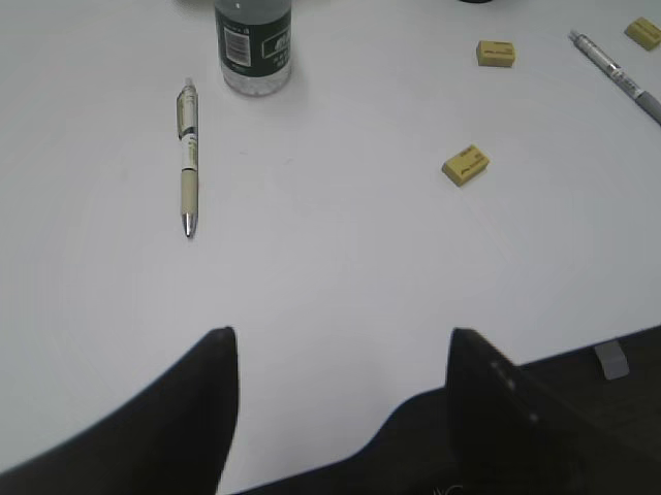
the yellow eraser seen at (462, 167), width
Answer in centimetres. Approx. 2.2 centimetres.
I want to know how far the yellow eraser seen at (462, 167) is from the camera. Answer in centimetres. Approx. 40.8 centimetres.
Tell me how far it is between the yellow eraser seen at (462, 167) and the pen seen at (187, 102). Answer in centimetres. Approx. 22.8 centimetres.
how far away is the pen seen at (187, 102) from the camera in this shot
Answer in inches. Approx. 16.3 inches.
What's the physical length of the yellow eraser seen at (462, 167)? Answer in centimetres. Approx. 3.4 centimetres.
